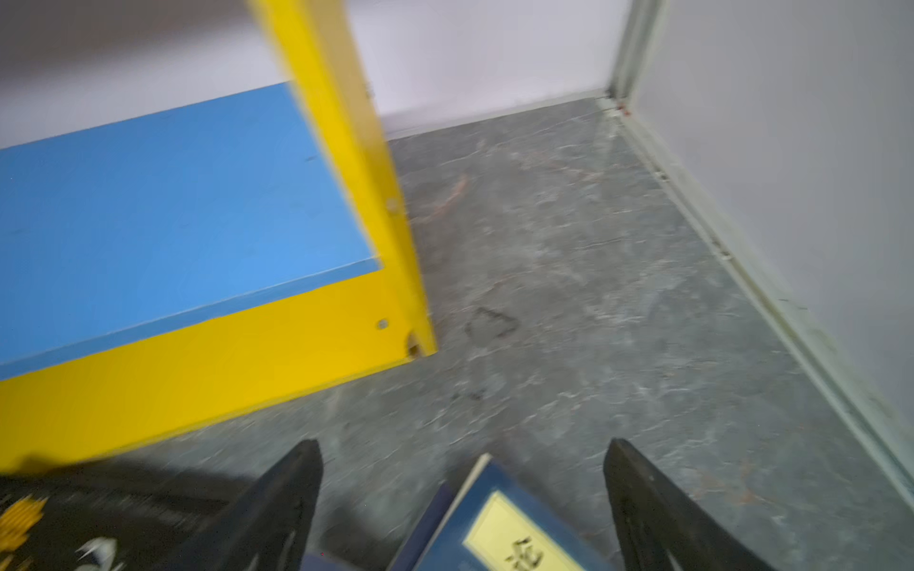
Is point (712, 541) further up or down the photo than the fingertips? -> In the photo, point (712, 541) appears further down.
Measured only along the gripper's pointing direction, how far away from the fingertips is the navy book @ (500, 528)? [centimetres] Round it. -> 4 centimetres ahead.
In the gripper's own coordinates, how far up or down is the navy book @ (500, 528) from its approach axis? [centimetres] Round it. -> You'd move 12 centimetres down.
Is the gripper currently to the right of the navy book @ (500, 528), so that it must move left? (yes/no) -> no
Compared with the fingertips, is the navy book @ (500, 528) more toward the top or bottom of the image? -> The navy book @ (500, 528) is nearer the bottom of the image than the fingertips.
